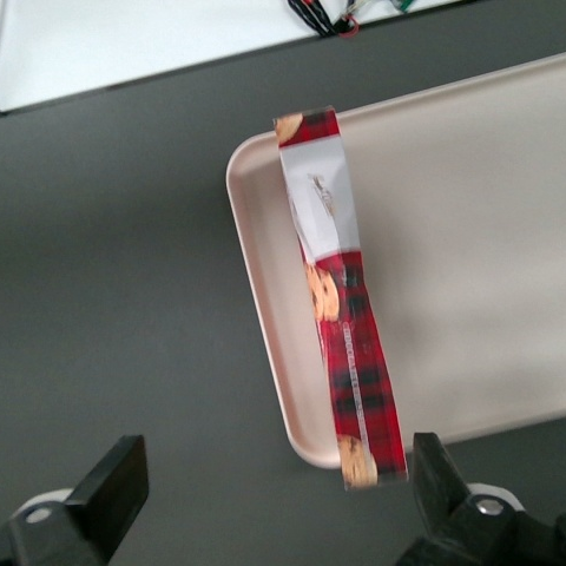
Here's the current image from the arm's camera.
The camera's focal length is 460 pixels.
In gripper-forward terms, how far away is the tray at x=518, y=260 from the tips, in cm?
18.4 cm

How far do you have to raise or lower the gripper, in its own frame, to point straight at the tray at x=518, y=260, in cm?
up 4.4 cm

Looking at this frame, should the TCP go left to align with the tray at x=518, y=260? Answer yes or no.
no

